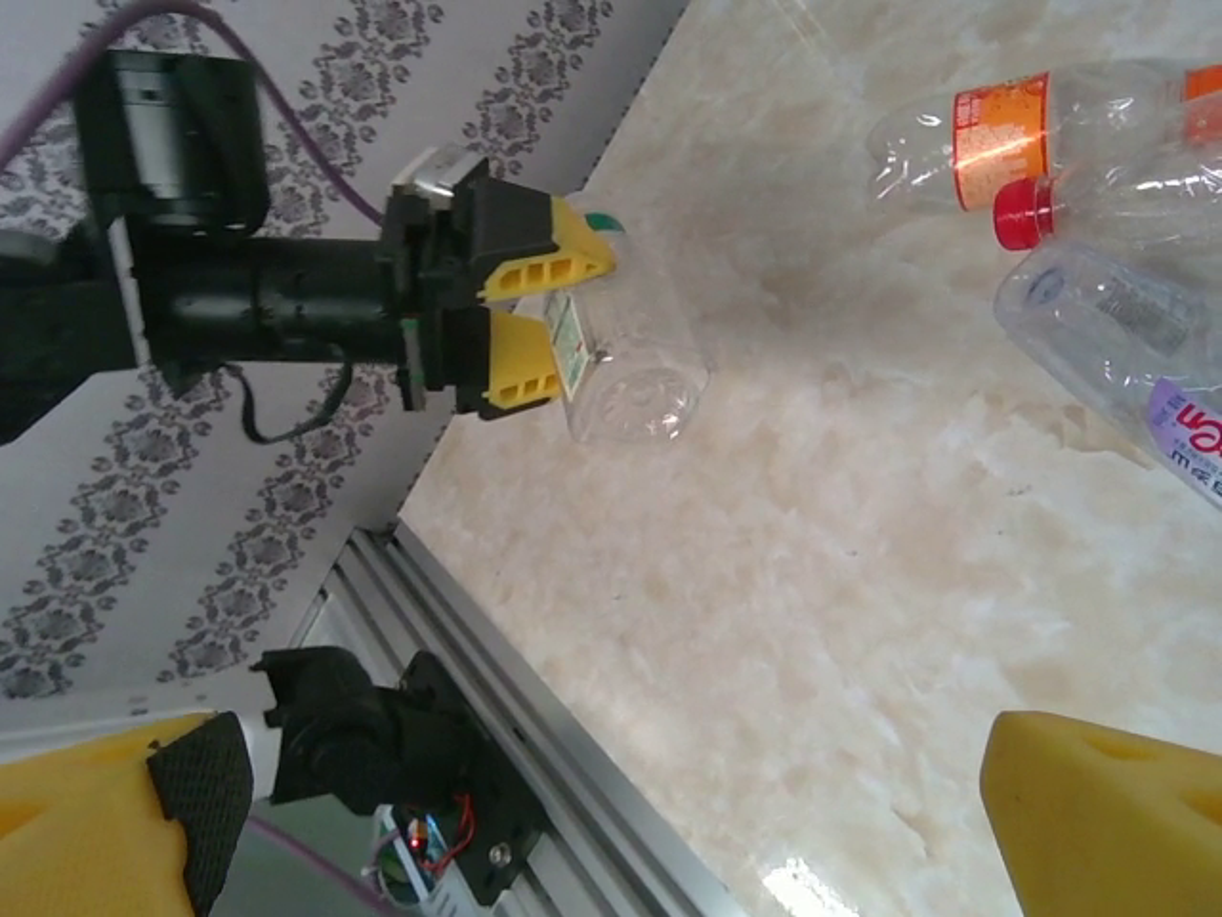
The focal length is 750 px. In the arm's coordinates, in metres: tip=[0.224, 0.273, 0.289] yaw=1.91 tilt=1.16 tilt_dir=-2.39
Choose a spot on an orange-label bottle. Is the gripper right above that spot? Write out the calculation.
Orange-label bottle: pixel (999, 119)
Spot straight below the gripper: (1129, 858)
Gap right in the image ~ 0.058 m (measured parallel to the ground, though from here the point appears left of the landing spot)
Gap up in the image ~ 0.308 m
Image right, in the arm's axes = (cos(yaw), sin(yaw)) = (cos(1.91), sin(1.91)) = (-0.333, 0.943)
Image up, in the arm's axes = (-sin(yaw), cos(yaw)) = (-0.943, -0.333)
Move = gap right * image right + gap up * image up = 0.058 * (-0.333, 0.943) + 0.308 * (-0.943, -0.333) = (-0.310, -0.048) m
New position = tip + move = (0.224, 0.273) + (-0.310, -0.048) = (-0.086, 0.225) m
Distance to move = sqrt((-0.310)**2 + (-0.048)**2) = 0.314 m
Lined up (within 0.02 m)? 0.314 >= 0.02, so no
